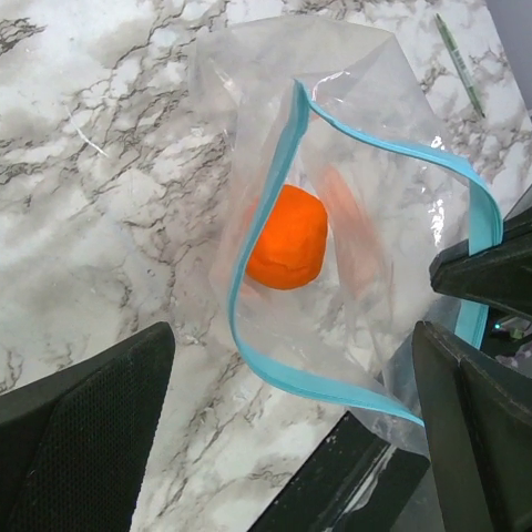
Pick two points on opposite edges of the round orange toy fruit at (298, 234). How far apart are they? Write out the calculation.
Physical span: about 6.9 cm
Opposite edges: (273, 288), (316, 198)
Span in pixels = sqrt((316 - 273)^2 + (288 - 198)^2) = 100 px
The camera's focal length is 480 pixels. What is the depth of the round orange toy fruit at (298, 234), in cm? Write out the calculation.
Distance from the camera = focal length * physical span / span in pixels = 480 * 6.9 / 100 = 33.1 cm
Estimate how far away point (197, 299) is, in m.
0.362
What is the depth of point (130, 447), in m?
0.112
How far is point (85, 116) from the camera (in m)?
0.320
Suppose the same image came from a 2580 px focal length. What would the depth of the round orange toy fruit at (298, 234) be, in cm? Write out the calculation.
Distance from the camera = focal length * physical span / span in pixels = 2580 * 6.9 / 100 = 178.0 cm
